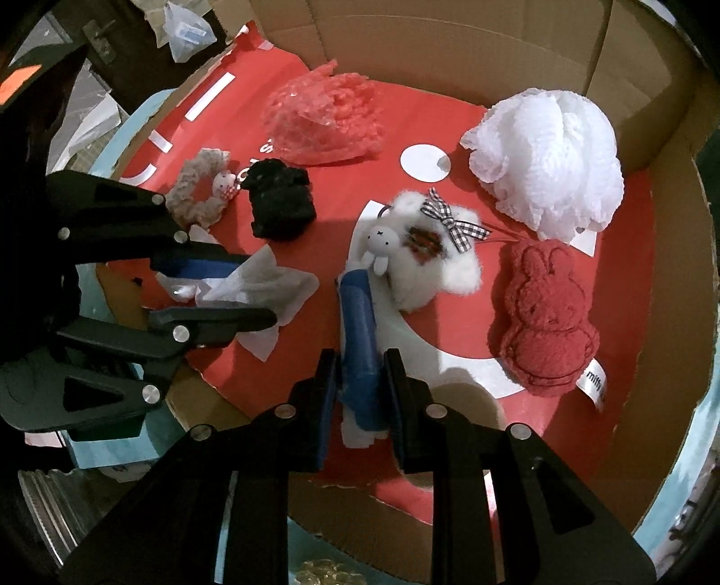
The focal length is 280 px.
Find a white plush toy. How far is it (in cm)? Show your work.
Pixel: (383, 240)
Endpoints: (367, 267), (390, 228)
Apparent span = sqrt((390 - 367)^2 + (267 - 228)^2) = 45 px
Actual span ≈ 2.1 cm
Depth = focal length * actual span / apparent span = 280 * 2.1 / 45 = 13.1 cm
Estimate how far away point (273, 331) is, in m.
0.135
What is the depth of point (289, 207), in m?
0.135
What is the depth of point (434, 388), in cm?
11.2
